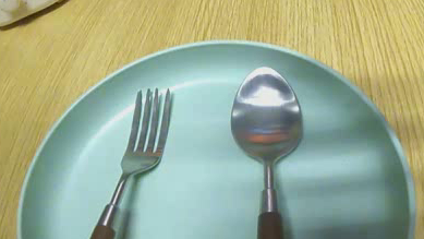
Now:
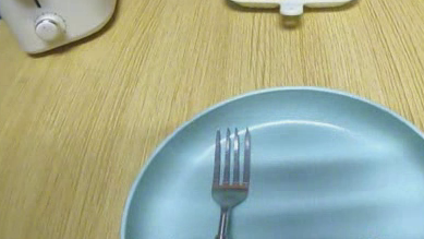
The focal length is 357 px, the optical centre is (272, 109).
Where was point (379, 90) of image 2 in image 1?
[333, 48]
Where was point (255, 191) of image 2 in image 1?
[169, 158]
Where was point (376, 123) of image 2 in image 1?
[314, 83]
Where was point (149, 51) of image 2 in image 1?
[101, 17]
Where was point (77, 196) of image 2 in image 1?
[10, 163]
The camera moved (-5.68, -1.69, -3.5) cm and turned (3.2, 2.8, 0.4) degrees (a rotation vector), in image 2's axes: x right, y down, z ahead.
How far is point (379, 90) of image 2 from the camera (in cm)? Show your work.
In image 1: (333, 48)
Lens distortion: too large to triangulate
Depth by eye ≈ 28.0 cm
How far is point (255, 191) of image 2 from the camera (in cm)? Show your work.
In image 1: (169, 158)
Lens distortion: too large to triangulate
Depth by eye ≈ 22.1 cm
